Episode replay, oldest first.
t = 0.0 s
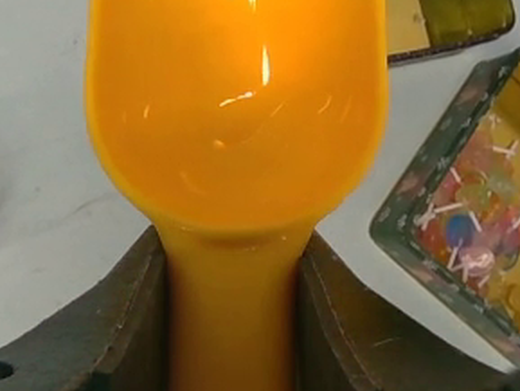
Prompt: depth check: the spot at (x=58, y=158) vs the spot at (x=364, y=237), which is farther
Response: the spot at (x=364, y=237)

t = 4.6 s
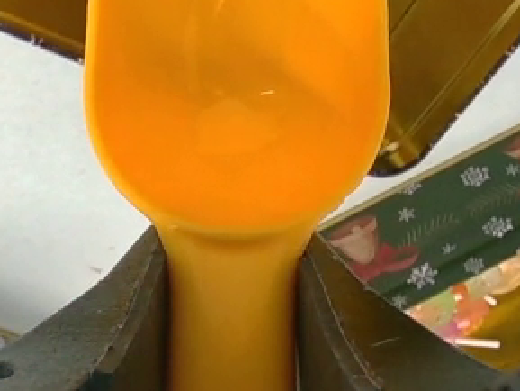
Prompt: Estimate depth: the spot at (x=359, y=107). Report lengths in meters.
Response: about 0.126 m

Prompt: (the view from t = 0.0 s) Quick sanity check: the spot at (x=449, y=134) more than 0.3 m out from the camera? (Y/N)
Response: Y

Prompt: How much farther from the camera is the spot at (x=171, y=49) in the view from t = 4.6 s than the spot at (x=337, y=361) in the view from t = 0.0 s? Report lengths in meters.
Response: 0.048 m

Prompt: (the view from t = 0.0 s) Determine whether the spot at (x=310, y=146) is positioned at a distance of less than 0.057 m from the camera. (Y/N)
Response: N

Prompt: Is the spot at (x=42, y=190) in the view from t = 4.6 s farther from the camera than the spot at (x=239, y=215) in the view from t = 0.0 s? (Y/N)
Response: Y

